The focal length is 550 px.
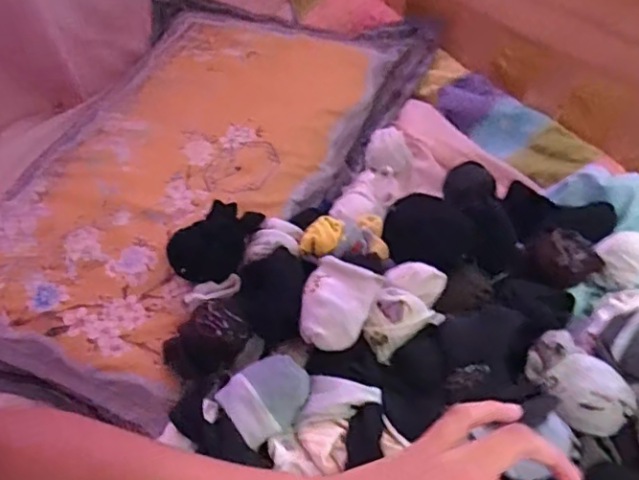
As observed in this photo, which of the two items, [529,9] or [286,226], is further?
[529,9]

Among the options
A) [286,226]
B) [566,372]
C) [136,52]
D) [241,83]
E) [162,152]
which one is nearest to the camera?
[566,372]

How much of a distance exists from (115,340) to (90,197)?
0.768 feet

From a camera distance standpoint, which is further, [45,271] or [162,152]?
[162,152]

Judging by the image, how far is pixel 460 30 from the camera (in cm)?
91.5

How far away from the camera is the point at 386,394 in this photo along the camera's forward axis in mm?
539

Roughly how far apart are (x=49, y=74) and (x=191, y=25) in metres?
0.274

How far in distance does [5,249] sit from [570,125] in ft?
2.639

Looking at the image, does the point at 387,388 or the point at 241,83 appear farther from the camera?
the point at 241,83

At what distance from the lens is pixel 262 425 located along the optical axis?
1.696 ft

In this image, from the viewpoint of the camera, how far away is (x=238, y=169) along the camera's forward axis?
74.4 centimetres

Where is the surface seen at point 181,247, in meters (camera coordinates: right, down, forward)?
(-0.162, 0.009, 0.628)

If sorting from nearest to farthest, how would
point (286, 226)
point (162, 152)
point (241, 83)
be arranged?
point (286, 226) < point (162, 152) < point (241, 83)

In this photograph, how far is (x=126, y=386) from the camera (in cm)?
56.0

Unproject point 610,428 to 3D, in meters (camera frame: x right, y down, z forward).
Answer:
(0.248, 0.164, 0.506)

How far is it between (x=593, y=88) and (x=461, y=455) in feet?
2.249

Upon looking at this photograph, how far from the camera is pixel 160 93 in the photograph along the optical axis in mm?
859

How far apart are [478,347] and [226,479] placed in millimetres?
324

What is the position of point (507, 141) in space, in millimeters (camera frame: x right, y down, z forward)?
(274, -145, 876)

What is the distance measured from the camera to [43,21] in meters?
0.870

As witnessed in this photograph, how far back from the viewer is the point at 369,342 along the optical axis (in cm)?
55.9

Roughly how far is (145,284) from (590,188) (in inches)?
21.21

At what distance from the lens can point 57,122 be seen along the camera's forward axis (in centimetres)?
88.3
